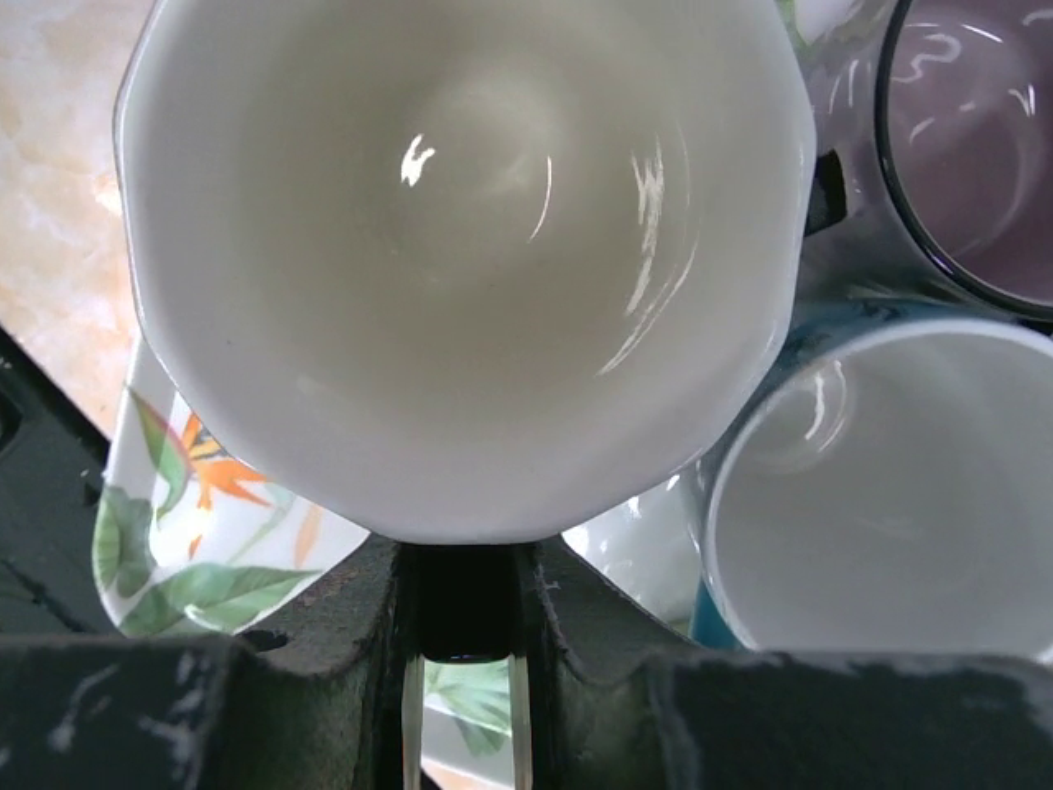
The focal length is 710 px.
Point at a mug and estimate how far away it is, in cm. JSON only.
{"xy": [459, 246], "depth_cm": 10.8}
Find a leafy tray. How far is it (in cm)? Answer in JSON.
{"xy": [185, 543], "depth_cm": 27.3}
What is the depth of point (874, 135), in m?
0.137
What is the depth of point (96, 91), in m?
0.237
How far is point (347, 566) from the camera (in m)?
0.098
